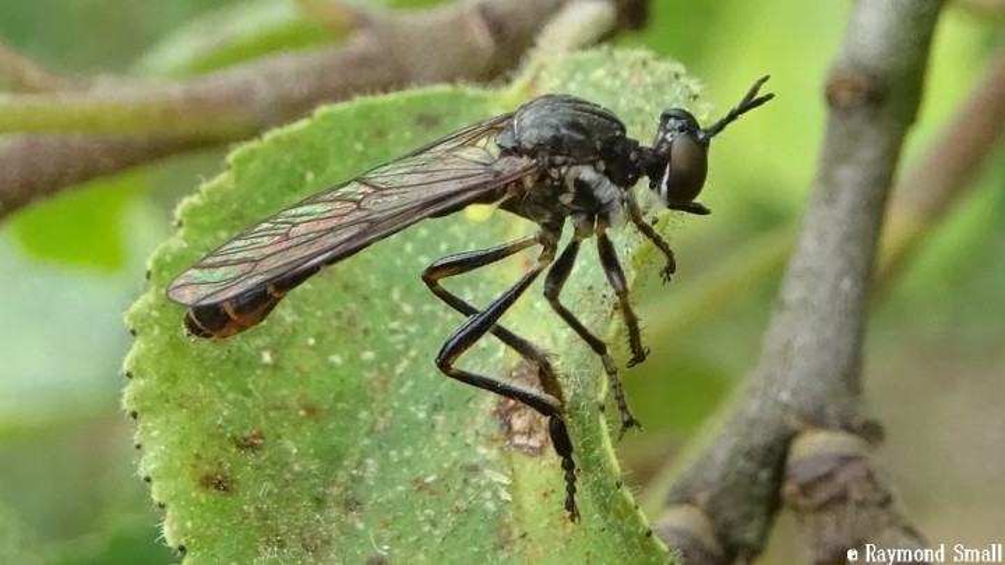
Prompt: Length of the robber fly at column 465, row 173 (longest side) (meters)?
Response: 0.013 meters

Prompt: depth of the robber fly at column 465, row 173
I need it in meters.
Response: 0.041 meters

